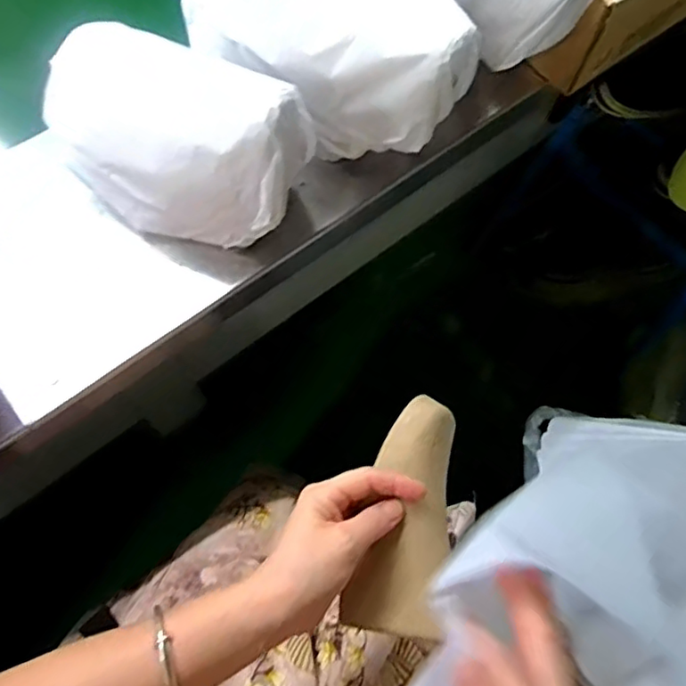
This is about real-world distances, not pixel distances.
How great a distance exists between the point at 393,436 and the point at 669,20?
0.482m

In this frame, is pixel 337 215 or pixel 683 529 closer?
pixel 337 215

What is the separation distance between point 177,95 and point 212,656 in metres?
0.432

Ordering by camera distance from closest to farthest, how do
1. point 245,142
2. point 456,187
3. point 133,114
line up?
point 245,142
point 133,114
point 456,187

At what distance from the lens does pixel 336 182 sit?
55.4 cm

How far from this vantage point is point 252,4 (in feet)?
1.519

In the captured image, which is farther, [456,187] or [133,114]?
[456,187]

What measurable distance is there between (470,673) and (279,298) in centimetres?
77.3

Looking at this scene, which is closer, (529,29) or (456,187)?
(529,29)

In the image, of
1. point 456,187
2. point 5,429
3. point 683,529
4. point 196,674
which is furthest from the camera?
point 456,187

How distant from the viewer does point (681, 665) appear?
71.3cm

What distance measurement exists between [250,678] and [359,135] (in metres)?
0.473

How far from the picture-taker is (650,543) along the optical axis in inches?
28.54

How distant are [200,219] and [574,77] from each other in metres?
0.365

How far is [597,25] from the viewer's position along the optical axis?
0.521m

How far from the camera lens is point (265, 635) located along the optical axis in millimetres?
384

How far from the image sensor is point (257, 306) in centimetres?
100.0

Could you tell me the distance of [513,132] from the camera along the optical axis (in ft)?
3.592

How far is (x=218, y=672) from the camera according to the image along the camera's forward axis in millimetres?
385

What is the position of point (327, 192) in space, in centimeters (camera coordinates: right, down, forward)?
(-1.4, -13.2, 54.8)

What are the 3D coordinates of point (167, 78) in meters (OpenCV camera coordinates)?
(-0.146, -0.220, 0.519)

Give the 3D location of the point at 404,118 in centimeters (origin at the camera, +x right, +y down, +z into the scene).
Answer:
(4.4, -16.3, 45.2)

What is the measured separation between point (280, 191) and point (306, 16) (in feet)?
0.408
